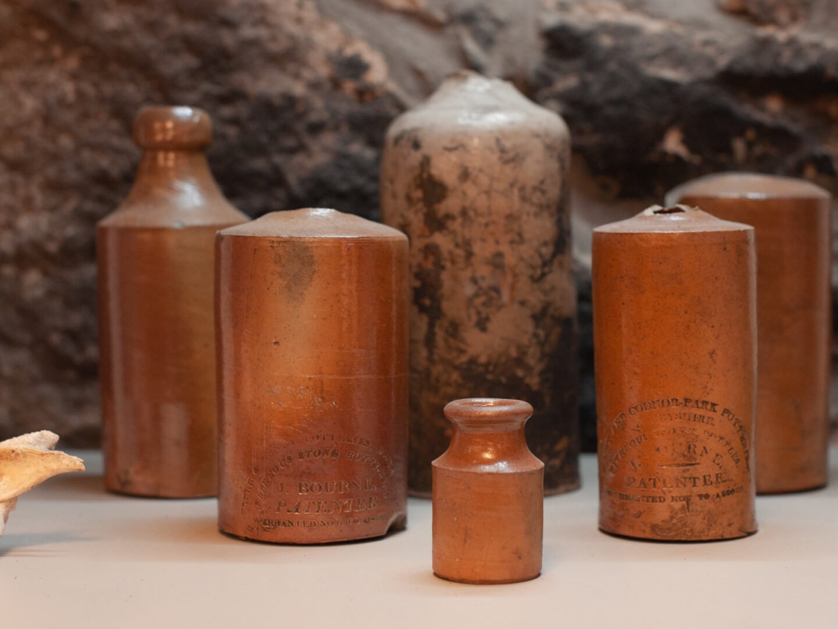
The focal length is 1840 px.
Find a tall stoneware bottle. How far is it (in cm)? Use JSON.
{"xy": [486, 264], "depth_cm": 103.3}
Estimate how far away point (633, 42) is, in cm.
115.2
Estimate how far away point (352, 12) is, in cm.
115.8
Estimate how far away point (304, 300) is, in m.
0.922
